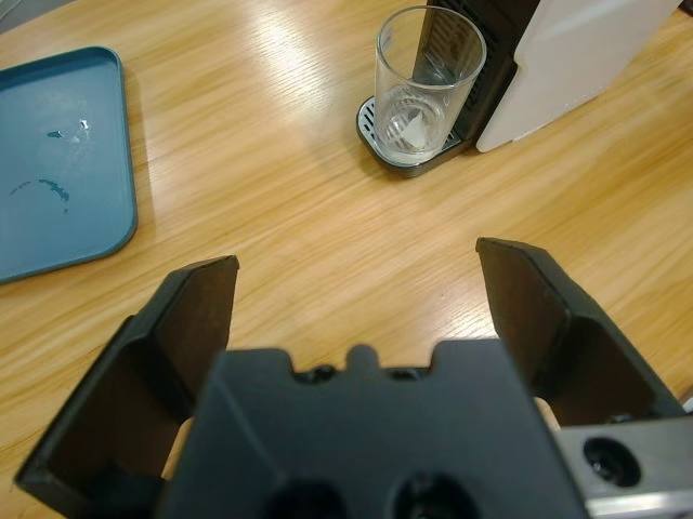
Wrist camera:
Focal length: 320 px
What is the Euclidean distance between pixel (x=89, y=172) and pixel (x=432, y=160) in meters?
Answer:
0.315 m.
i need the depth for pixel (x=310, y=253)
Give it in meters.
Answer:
0.283 m.
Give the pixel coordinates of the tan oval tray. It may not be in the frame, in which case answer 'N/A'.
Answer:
N/A
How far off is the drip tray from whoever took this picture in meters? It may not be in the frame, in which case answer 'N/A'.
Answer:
0.280 m.
